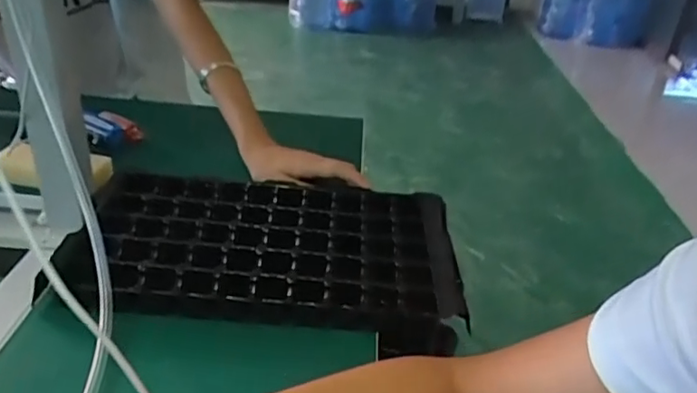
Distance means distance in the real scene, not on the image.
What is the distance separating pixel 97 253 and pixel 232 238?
14.4 centimetres

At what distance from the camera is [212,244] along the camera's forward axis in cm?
56.3

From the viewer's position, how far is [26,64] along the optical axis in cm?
48.4

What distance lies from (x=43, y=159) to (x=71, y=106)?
6.7cm

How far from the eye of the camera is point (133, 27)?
964 mm

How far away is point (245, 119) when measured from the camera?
0.74 meters

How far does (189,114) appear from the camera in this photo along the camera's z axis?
2.659ft

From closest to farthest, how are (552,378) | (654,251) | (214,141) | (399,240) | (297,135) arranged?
1. (552,378)
2. (399,240)
3. (214,141)
4. (297,135)
5. (654,251)

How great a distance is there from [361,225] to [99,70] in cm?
68.0

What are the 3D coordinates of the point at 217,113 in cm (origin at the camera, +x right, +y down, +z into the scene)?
(-17.2, -10.9, 77.8)

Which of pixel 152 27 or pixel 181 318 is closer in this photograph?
pixel 181 318

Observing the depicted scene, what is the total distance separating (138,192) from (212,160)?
13.3 cm

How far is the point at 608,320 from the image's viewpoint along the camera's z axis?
1.013 feet

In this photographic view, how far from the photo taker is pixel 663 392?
0.28 m

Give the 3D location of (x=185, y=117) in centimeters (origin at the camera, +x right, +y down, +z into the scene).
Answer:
(-22.1, -10.7, 80.1)

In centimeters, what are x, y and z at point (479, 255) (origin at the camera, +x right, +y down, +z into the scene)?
(40.4, 18.3, 182.7)

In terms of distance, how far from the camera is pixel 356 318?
520 millimetres

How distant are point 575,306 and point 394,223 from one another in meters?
1.21

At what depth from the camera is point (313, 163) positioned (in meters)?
0.67

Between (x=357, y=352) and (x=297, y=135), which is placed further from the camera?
(x=297, y=135)

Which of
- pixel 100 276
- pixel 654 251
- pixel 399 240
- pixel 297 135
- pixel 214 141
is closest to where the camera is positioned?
pixel 100 276

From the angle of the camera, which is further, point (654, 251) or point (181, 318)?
point (654, 251)
